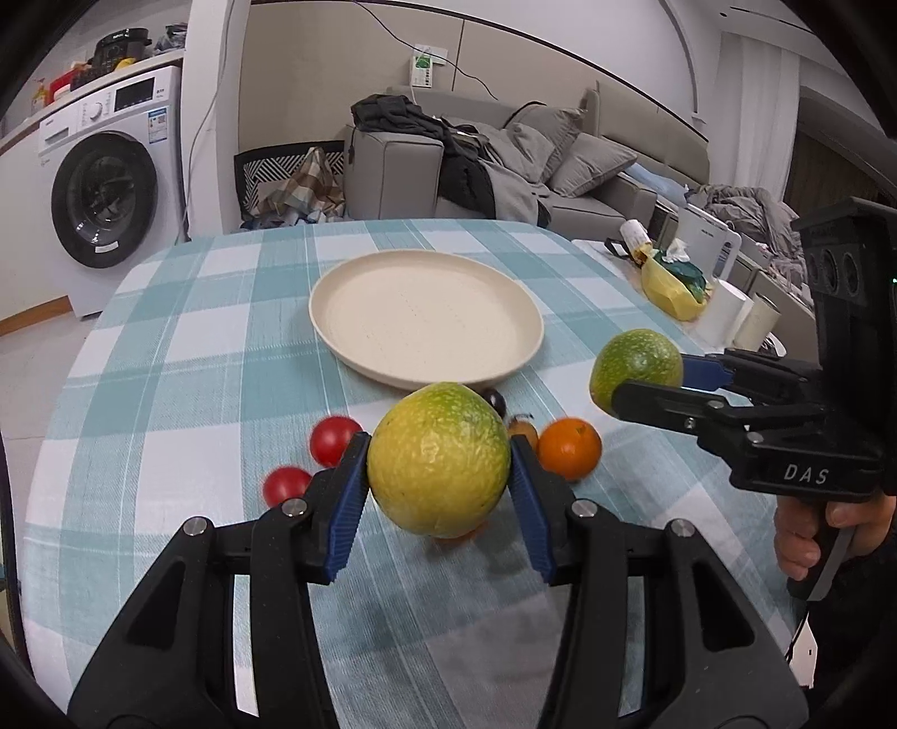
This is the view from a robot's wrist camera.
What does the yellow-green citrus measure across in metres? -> Just about 0.043 m.
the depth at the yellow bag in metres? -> 0.572 m, roughly.
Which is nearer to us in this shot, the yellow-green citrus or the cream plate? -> The yellow-green citrus is closer to the camera.
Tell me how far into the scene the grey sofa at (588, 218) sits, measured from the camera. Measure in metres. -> Roughly 1.264 m.
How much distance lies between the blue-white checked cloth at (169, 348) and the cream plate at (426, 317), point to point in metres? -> Roughly 0.235 m.
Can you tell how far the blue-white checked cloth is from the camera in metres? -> 0.230 m.
